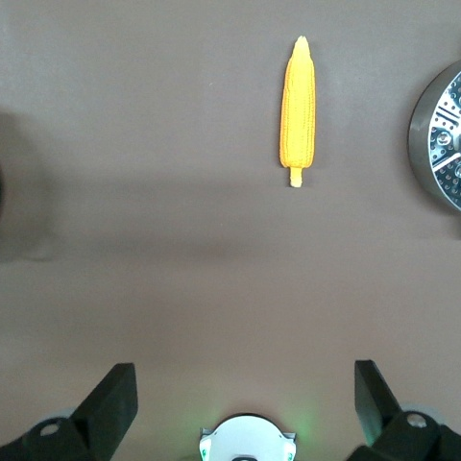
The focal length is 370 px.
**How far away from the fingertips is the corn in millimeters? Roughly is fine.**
423 millimeters.

